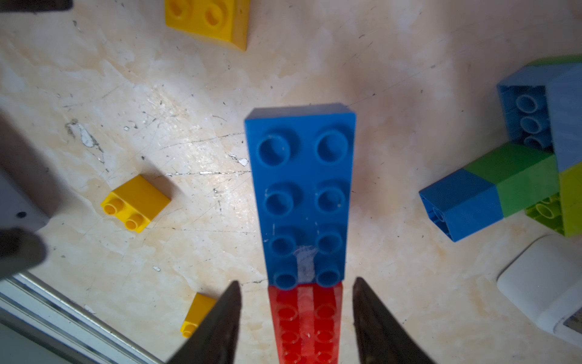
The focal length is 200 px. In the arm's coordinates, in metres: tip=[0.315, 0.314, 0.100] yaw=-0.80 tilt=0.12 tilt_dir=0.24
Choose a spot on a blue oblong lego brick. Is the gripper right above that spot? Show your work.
Blue oblong lego brick: pixel (301, 189)
Where the gripper would land: (294, 295)
Gap right in the image ≈ 0.001 m
Gap up in the image ≈ 0.054 m
Image right, in the arm's axes = (cos(yaw), sin(yaw)) = (cos(-0.80), sin(-0.80)) = (0.697, -0.717)
Image up, in the arm's axes = (-sin(yaw), cos(yaw)) = (0.717, 0.697)
Move = gap right · image right + gap up · image up = 0.001 · (0.697, -0.717) + 0.054 · (0.717, 0.697) = (0.039, 0.037) m
New position = tip + move = (0.315, 0.314) + (0.039, 0.037) = (0.354, 0.351) m
Distance to move = √(0.039² + 0.037²) = 0.054 m
Lined up (within 0.02 m)? 0.054 ≥ 0.02, so no
